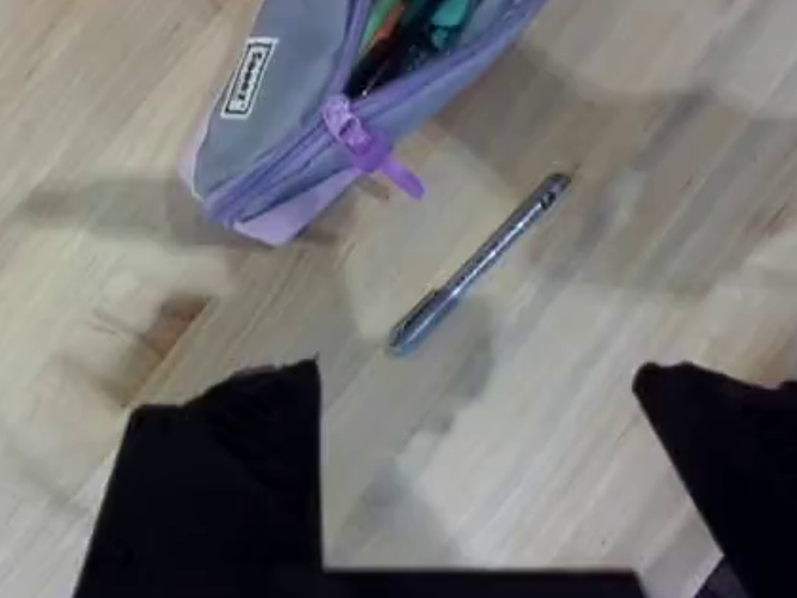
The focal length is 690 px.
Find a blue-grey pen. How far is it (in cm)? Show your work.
Pixel: (482, 264)
Opposite edges: (391, 350), (566, 175)
Apparent size = sqrt((566 - 391)**2 + (350 - 175)**2) = 247 px
Actual size ~ 14.3 cm
Distance from the camera = focal length * actual size / apparent size = 690 * 14.3 / 247 = 39.9 cm
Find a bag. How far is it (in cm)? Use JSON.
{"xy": [289, 111], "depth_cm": 29.6}
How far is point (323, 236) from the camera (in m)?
0.386
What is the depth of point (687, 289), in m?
0.429
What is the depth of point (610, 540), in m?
0.432
